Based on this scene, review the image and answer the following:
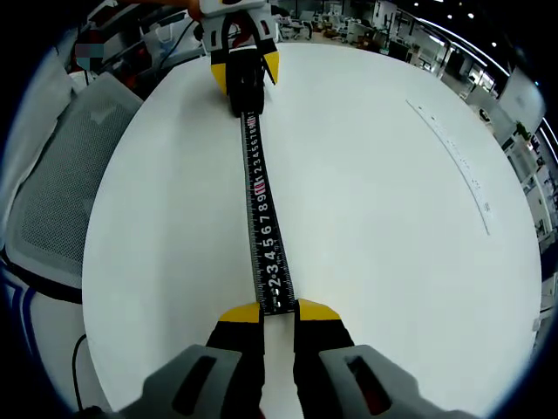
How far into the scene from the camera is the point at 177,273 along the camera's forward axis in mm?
135

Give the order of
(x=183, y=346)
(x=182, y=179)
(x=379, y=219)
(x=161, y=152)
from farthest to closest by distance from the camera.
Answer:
1. (x=161, y=152)
2. (x=182, y=179)
3. (x=379, y=219)
4. (x=183, y=346)

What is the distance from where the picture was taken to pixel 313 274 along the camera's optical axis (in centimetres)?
13.6

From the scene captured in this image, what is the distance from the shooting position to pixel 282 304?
0.11m

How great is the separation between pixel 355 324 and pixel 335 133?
0.20 m

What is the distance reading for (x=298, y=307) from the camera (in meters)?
0.10

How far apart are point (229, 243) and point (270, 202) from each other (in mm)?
48

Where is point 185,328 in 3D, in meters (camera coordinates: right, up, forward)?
(-0.080, -0.092, 0.116)

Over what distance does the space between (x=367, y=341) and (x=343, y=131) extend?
22.5cm

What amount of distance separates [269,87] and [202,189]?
0.21m

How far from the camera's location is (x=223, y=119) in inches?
8.55

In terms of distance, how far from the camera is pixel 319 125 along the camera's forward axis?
0.678 feet

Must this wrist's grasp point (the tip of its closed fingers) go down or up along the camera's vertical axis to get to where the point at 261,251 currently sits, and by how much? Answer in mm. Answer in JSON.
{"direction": "up", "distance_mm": 36}

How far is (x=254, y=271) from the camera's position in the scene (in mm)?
131

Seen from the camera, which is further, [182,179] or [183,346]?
[182,179]

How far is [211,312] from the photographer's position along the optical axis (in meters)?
0.12

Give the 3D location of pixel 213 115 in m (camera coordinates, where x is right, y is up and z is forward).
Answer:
(-0.099, 0.144, 0.223)

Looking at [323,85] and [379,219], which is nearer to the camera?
[379,219]

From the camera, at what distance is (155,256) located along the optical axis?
14.1cm

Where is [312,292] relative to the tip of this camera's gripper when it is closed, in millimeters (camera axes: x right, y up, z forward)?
(19, 4, 4)

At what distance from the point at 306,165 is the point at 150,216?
0.17 meters

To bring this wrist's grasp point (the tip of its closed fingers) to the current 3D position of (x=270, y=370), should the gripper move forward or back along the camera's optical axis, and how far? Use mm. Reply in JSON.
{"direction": "back", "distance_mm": 22}

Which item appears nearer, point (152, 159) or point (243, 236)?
point (243, 236)

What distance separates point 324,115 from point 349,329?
0.24m

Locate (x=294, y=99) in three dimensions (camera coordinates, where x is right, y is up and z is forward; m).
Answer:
(0.018, 0.172, 0.234)

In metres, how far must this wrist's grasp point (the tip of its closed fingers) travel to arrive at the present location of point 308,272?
0.03

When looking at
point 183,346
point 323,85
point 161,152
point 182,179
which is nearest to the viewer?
point 183,346
